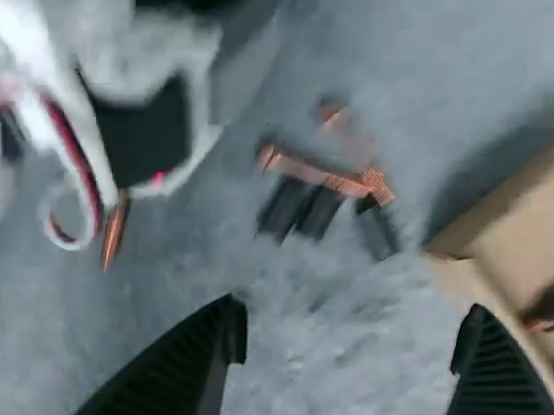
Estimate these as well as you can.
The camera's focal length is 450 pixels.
depth from camera for the surface at 196,359
Answer in a sentence.
=> It's 3.9 inches away.
Check if the loose bolts seen at 316,174 is closer to camera than the surface at 535,398.
=> nope
Has the surface at 550,196 got more than 20 inches of space between it and the camera?
=> nope
